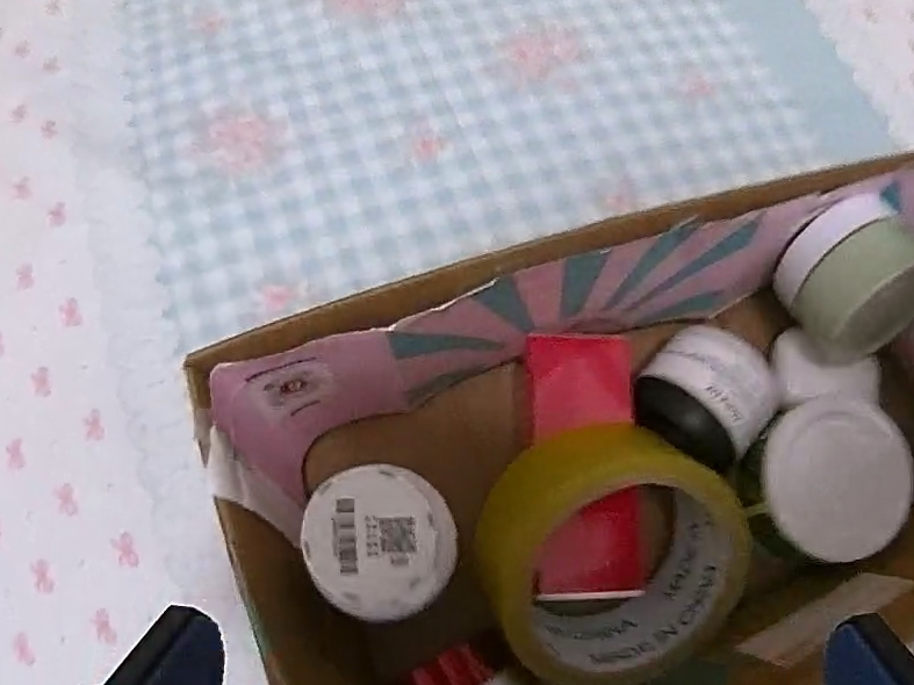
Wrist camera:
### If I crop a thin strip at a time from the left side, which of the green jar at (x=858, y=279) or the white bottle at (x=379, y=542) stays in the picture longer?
the green jar

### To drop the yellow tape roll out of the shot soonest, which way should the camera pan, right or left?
left

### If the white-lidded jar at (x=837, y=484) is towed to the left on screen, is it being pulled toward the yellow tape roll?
yes

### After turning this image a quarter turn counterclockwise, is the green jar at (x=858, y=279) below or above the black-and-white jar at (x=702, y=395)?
above

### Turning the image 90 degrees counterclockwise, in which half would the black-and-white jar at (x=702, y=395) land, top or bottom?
top

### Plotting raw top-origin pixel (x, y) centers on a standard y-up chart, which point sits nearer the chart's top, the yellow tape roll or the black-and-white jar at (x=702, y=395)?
the yellow tape roll

